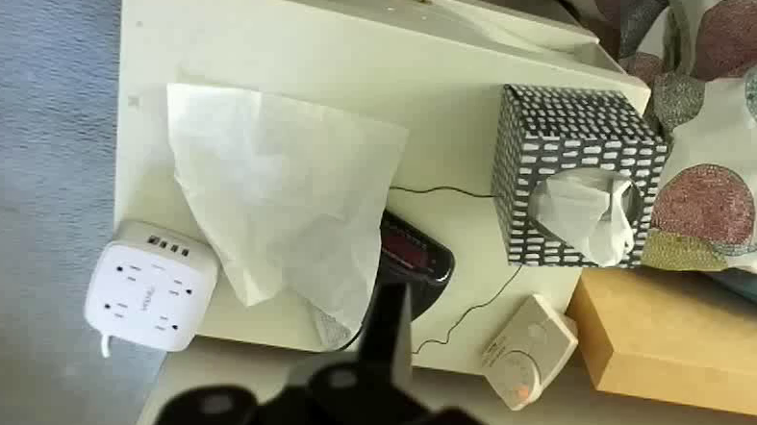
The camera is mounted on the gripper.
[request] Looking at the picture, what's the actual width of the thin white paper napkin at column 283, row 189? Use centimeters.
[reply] Roughly 18.4 cm.
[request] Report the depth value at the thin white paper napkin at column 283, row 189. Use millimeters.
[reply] Roughly 651 mm.
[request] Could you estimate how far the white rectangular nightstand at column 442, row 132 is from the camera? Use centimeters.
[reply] Roughly 64.9 cm.
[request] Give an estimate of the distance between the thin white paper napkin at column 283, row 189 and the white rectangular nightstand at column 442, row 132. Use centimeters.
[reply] Roughly 15.7 cm.
